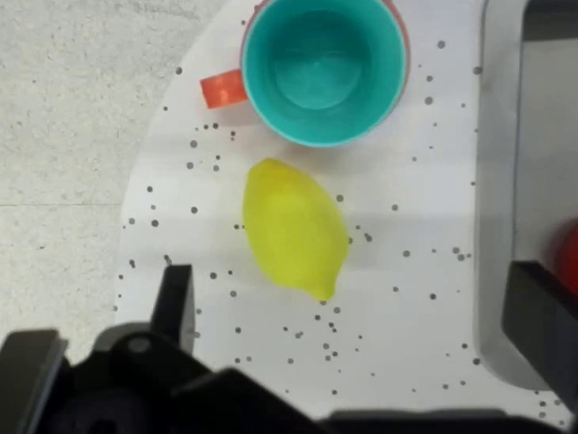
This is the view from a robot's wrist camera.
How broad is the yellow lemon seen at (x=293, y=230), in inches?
Somewhere near 1.8 inches.
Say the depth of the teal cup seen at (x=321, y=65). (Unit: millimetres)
Maybe 236 millimetres.
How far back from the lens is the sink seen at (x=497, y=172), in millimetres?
The sink seen at (x=497, y=172) sits about 239 millimetres away.
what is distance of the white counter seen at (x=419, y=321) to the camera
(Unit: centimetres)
Roughly 25.8 centimetres.
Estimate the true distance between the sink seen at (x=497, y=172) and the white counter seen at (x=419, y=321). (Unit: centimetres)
Somewhere around 7.3 centimetres.
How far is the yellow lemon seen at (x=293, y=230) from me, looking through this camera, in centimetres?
Roughly 22.1 centimetres.
